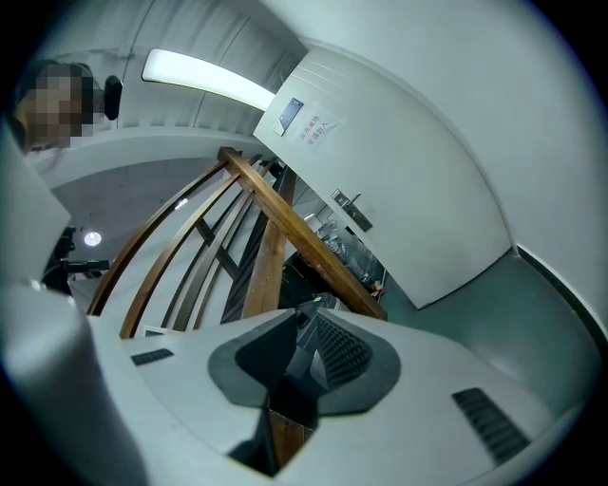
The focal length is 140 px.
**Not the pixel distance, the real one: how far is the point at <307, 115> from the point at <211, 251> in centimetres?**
106.6 cm

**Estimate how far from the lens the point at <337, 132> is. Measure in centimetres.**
78.3 cm

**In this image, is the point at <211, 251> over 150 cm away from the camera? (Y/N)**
N

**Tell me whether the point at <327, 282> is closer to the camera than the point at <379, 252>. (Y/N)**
N

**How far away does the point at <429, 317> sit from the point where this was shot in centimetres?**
81.8 cm

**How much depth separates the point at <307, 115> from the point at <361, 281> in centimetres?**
81.9 cm

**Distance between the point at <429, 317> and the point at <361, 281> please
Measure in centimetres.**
86.5 cm

